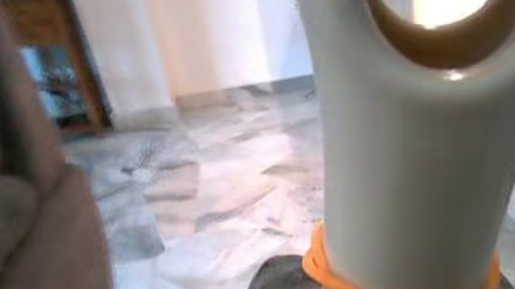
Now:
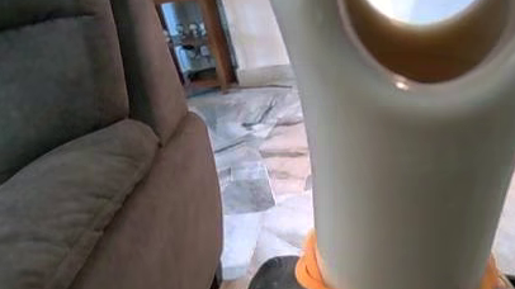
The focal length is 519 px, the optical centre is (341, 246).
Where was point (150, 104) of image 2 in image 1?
[26, 158]
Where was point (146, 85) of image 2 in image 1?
[20, 139]
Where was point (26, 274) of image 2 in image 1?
out of view
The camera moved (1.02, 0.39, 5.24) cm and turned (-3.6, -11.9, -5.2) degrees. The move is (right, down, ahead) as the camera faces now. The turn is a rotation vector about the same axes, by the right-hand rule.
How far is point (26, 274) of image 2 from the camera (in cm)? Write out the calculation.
In image 1: out of view, so can't triangulate
Estimated depth ~ 61.2 cm
